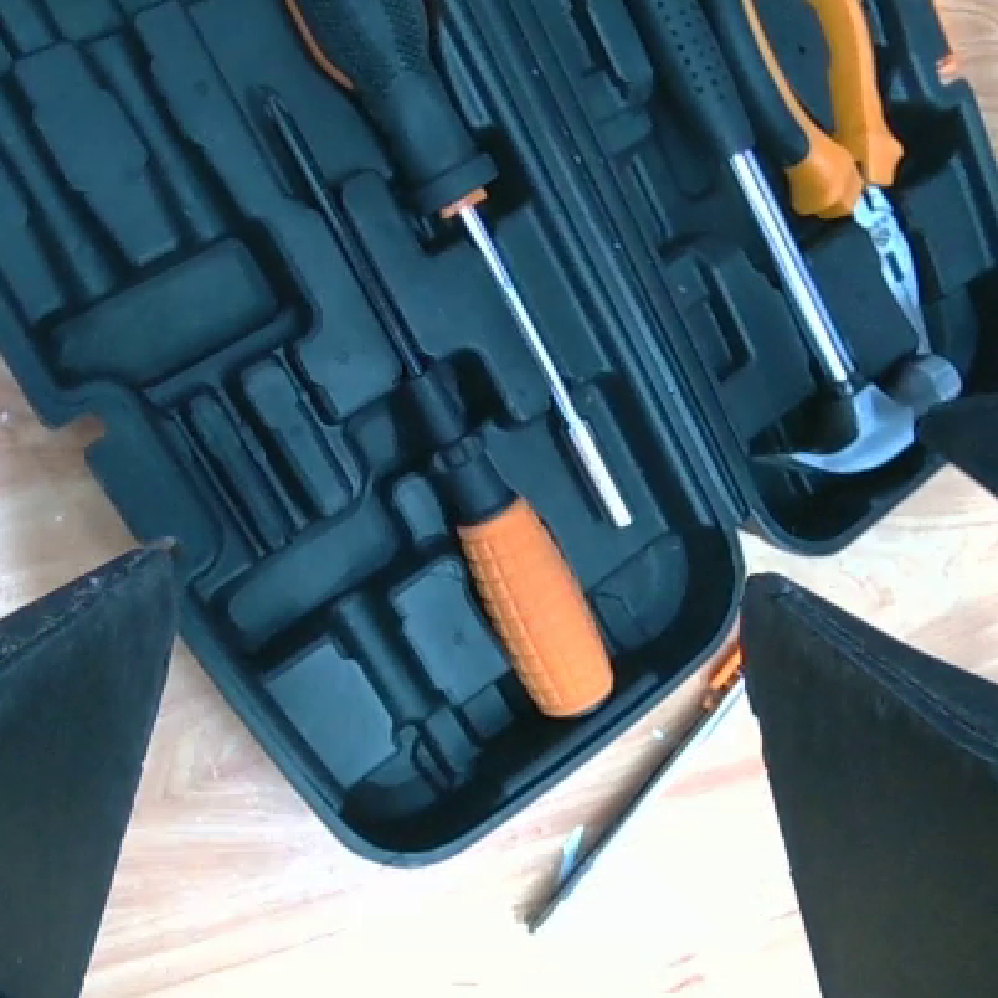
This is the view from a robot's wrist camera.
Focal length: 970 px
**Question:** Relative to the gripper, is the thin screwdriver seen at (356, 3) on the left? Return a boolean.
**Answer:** true

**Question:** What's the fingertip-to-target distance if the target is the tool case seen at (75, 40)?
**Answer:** 0.168 metres from the fingertips.

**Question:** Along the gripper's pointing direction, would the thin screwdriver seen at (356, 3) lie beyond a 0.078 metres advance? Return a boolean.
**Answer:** true

